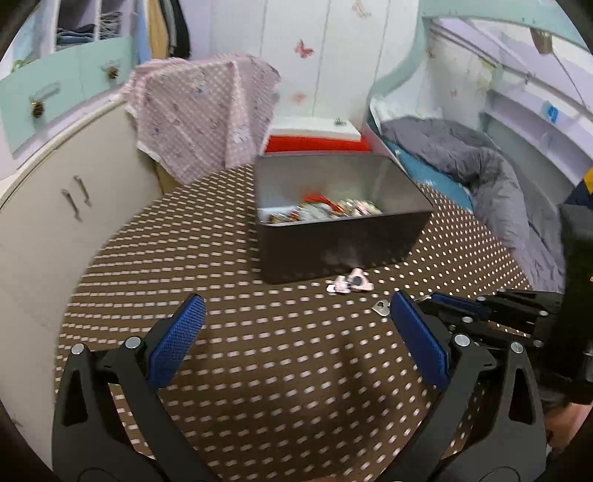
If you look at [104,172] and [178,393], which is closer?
[178,393]

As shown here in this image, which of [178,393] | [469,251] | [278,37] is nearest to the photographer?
[178,393]

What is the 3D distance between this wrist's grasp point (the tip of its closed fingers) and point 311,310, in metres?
0.048

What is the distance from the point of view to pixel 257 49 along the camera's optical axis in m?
1.111

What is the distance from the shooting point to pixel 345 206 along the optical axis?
0.243 m

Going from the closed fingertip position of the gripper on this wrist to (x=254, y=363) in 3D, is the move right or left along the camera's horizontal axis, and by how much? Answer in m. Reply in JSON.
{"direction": "left", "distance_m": 0.029}

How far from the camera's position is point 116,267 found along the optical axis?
0.171 m

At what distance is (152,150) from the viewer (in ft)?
2.671

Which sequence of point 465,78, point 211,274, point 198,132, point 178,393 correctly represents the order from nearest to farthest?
point 178,393
point 211,274
point 198,132
point 465,78

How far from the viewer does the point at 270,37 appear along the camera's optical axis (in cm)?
106.0

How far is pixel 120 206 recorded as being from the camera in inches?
27.26

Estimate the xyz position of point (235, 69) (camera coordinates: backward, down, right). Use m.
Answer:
(-0.652, -0.572, -0.220)

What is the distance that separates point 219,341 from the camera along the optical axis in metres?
0.143

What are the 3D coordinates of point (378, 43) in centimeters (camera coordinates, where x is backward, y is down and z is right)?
(-107.7, -124.4, 53.8)

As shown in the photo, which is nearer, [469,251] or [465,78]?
[469,251]

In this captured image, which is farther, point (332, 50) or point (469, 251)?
point (332, 50)

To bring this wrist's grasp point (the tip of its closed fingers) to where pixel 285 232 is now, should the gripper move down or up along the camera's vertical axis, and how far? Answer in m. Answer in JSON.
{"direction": "up", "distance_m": 0.033}

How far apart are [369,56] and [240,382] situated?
1714 millimetres

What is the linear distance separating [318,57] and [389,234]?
4.963 ft

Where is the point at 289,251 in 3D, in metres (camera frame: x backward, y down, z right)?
(-0.154, 0.014, -0.005)

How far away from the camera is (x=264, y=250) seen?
153 millimetres

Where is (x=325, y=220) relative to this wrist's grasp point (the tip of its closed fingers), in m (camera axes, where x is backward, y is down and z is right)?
(-0.011, -0.041, 0.018)

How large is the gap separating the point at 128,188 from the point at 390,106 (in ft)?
5.330

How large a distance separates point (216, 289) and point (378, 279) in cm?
13.9

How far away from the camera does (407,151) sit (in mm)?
1092

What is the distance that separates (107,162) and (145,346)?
85.3 centimetres

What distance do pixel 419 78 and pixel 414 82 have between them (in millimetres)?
63
